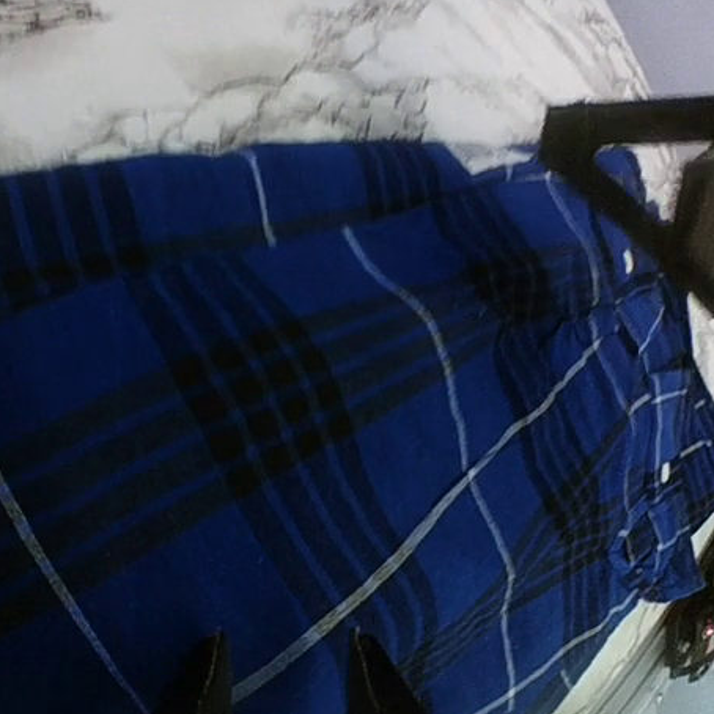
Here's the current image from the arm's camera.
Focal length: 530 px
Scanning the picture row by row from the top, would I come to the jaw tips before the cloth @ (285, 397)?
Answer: No.
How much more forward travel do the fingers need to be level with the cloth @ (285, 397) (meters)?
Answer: Approx. 0.054 m.
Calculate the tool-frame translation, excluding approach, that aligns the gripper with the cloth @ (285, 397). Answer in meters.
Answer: 0.001 m left, 0.030 m up.
